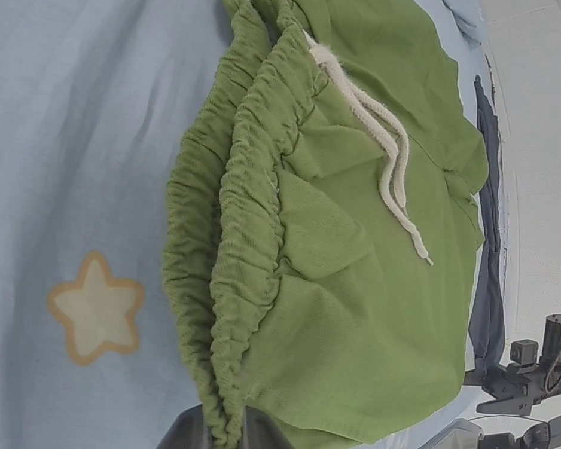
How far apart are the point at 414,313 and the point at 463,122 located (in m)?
0.251

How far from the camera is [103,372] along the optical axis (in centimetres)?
9.1

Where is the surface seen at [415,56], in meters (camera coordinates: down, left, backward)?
(-0.177, -0.147, -0.303)

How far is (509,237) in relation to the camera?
2.867 feet

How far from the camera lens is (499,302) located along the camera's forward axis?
0.579 metres

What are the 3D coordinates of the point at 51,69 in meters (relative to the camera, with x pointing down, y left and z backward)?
(-0.057, 0.077, -0.084)

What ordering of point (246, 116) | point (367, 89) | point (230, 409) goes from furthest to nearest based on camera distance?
point (367, 89) > point (246, 116) > point (230, 409)

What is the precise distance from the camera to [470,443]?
42.5cm

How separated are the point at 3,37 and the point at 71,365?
118 mm

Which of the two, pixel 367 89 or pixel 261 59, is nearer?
pixel 261 59

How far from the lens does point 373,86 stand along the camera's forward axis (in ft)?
0.703

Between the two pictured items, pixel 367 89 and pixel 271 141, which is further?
pixel 367 89

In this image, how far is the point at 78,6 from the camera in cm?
9.0

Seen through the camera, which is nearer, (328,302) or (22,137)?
(22,137)

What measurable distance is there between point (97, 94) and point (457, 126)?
0.374m

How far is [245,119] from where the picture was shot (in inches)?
4.03

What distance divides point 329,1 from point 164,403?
22.7 cm

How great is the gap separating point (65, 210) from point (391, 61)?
27.6cm

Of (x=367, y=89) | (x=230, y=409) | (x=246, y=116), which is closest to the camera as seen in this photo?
(x=230, y=409)

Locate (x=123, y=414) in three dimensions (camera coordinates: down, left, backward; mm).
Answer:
(72, 57, -94)

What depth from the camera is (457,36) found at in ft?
2.250

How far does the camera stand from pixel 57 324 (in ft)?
0.269

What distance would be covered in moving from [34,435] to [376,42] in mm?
301
